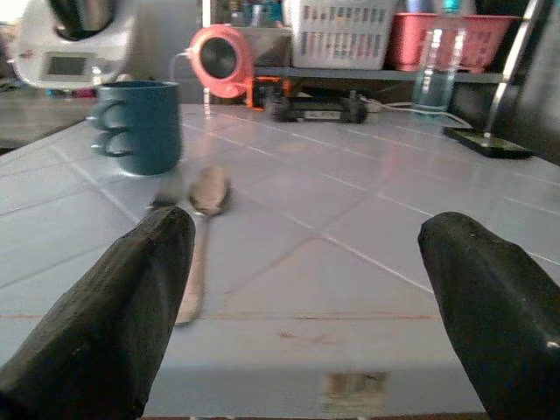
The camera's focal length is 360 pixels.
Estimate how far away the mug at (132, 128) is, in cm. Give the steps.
Actual span ≈ 8.3 cm
Endpoints: (95, 128), (180, 128)
Span in pixels = 180 - 95 = 85 px
Depth = focal length × actual span / span in pixels = 360 × 8.3 / 85 = 35.2 cm
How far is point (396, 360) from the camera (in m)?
0.186
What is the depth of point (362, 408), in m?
0.183
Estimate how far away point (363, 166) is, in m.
0.465
